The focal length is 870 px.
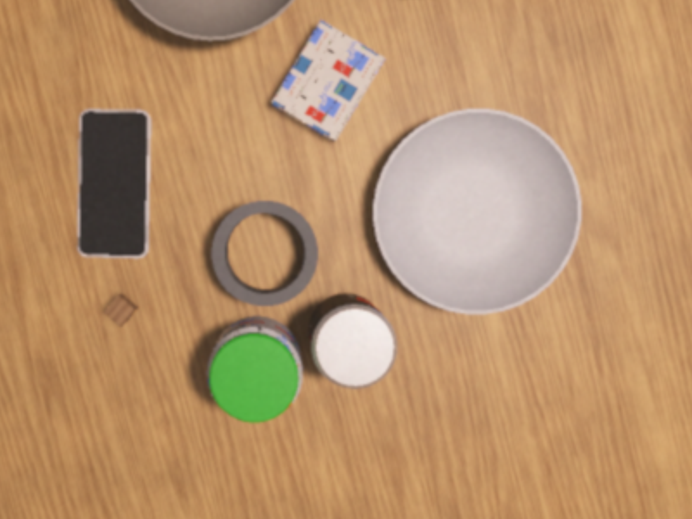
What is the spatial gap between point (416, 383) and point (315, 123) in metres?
0.28

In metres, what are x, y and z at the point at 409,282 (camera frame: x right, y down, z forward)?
(0.059, 0.022, 0.832)

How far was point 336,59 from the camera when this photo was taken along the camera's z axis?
0.82m

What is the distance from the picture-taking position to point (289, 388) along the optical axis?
76.1 cm

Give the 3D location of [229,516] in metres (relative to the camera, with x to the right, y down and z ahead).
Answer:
(-0.118, 0.259, 0.872)

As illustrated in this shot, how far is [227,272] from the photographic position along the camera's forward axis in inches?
31.81

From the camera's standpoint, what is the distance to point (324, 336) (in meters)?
0.76

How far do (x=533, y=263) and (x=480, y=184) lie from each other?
92 mm

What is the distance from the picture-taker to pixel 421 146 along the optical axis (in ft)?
2.76

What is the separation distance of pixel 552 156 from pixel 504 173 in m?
0.05

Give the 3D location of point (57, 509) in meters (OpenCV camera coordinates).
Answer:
(-0.292, 0.255, 0.858)

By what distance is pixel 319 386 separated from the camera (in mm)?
870

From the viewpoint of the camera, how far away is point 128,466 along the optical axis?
33.89 inches

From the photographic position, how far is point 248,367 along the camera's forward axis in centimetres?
75.7

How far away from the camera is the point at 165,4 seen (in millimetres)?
809
